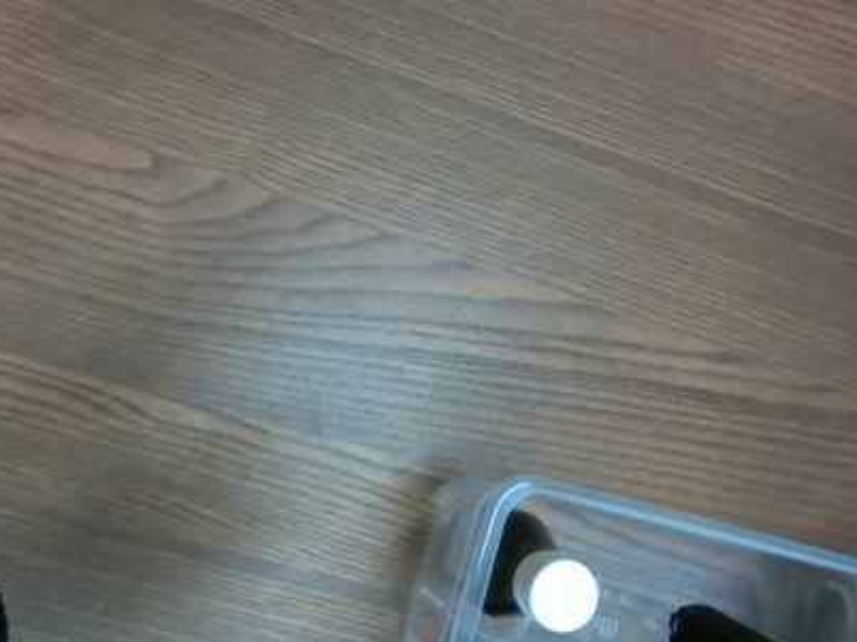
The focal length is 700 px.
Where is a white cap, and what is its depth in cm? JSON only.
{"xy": [555, 585], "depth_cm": 28.1}
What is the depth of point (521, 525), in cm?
32.1
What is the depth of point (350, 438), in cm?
38.4
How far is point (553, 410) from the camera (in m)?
0.406
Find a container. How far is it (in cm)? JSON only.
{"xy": [826, 600], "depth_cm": 43.7}
